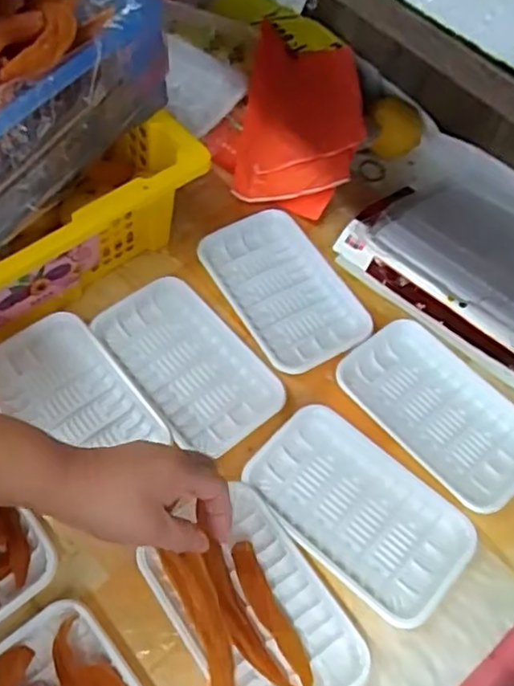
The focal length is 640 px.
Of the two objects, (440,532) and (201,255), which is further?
(201,255)

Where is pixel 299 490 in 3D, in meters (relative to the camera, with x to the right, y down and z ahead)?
(0.036, 0.127, 0.538)

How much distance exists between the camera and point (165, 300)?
2.056 feet

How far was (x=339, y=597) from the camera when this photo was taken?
18.86 inches

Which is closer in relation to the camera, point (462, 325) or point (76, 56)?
point (76, 56)

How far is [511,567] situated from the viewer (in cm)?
51.0

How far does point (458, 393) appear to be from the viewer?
58.5 cm

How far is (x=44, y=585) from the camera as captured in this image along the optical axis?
1.569ft

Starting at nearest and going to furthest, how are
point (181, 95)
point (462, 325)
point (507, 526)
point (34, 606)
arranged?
1. point (34, 606)
2. point (507, 526)
3. point (462, 325)
4. point (181, 95)

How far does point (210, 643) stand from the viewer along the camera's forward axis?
0.415m

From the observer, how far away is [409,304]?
63.8cm

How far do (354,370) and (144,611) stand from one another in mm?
276

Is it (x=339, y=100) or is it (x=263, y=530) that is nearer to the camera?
(x=263, y=530)

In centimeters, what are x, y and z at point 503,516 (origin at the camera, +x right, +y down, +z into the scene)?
(20.4, 14.6, 53.2)

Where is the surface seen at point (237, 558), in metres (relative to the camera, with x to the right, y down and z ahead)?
(-0.016, 0.171, 0.490)

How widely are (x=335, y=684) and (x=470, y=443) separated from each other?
9.19 inches

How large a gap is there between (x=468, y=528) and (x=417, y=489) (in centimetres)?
4.9

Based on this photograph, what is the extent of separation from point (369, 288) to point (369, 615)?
1.032 feet

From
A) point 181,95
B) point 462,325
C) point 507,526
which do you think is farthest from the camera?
point 181,95

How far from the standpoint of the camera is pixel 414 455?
0.547 m

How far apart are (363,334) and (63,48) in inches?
13.75

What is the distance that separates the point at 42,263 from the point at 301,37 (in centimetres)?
40.0

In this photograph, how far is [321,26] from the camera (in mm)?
717
